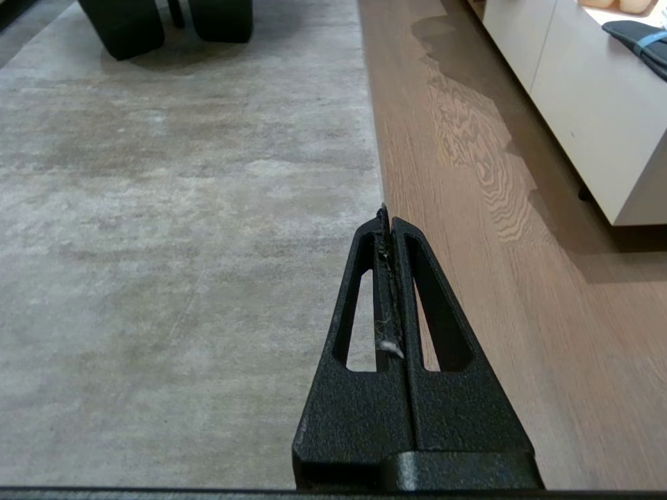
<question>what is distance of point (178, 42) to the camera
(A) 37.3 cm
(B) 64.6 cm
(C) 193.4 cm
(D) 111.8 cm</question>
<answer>(C) 193.4 cm</answer>
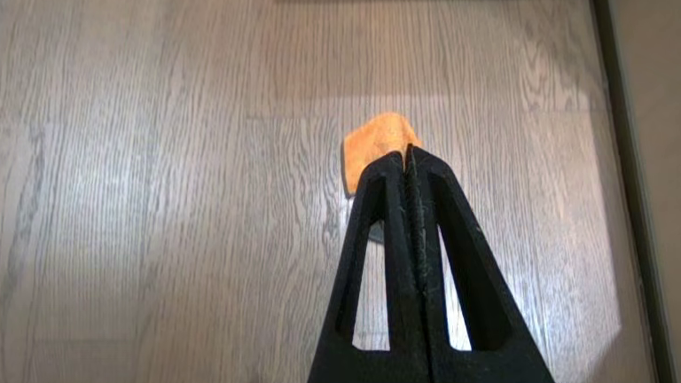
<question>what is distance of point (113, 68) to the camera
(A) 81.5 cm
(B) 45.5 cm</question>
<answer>(A) 81.5 cm</answer>
